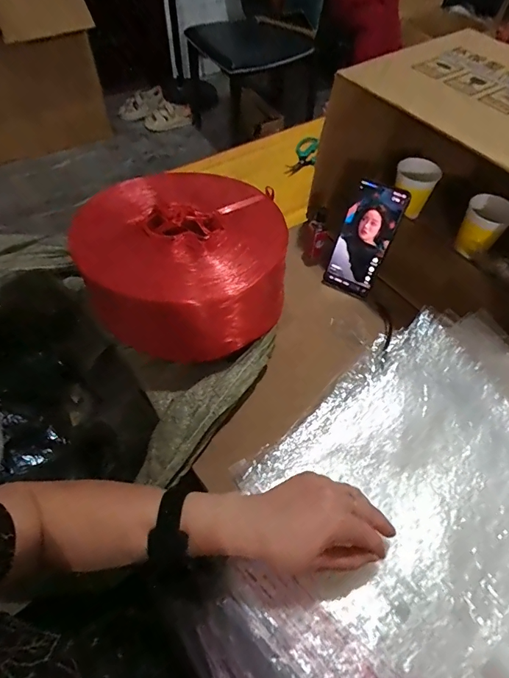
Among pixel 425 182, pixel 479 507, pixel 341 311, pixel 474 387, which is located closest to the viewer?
pixel 479 507

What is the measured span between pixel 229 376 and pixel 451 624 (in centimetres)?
33.6

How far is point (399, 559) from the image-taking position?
0.416 m

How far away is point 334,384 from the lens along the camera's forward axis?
530 millimetres

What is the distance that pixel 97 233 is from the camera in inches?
21.64

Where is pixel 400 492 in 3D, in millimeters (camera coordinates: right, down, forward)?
(160, 168, 454)

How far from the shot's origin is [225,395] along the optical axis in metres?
0.504

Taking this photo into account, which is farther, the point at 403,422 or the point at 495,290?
the point at 495,290

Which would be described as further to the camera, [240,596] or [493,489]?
[493,489]

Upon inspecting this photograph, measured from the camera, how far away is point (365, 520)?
14.81 inches

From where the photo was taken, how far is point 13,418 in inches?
27.31

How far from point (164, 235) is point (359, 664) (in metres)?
0.486

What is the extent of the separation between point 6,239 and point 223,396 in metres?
0.452

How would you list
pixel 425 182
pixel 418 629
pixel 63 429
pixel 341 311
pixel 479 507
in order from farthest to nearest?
pixel 63 429, pixel 425 182, pixel 341 311, pixel 479 507, pixel 418 629

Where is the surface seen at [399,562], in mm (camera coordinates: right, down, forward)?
(145, 223, 414)

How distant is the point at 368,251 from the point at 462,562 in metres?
0.407

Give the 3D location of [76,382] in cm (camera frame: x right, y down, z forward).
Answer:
(-34.8, 8.5, 81.0)

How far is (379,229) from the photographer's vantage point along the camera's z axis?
0.590m

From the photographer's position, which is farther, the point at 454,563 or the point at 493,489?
the point at 493,489

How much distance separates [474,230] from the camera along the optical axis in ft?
2.173

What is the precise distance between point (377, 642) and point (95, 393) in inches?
24.89

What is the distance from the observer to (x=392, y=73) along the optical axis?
0.548m

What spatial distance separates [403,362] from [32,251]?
23.06 inches
